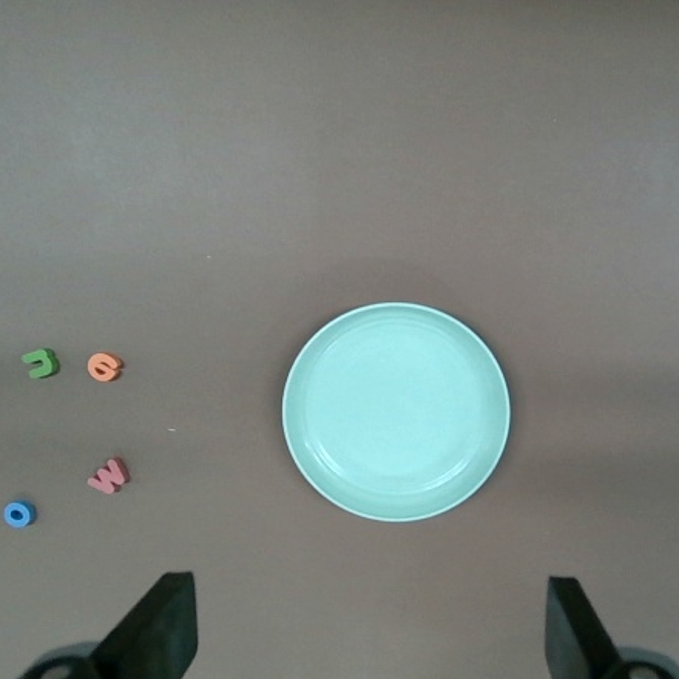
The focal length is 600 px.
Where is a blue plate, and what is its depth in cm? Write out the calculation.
Pixel: (397, 409)
Edge pixels: (317, 333), (474, 490)
Size in pixels = √((474 − 317)² + (490 − 333)²) = 222 px
Actual size ≈ 19.8 cm
Distance = focal length × actual size ÷ size in pixels = 600 × 19.8 ÷ 222 = 53.5 cm
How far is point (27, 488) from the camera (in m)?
0.564
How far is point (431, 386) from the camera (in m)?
0.535
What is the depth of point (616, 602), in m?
0.583
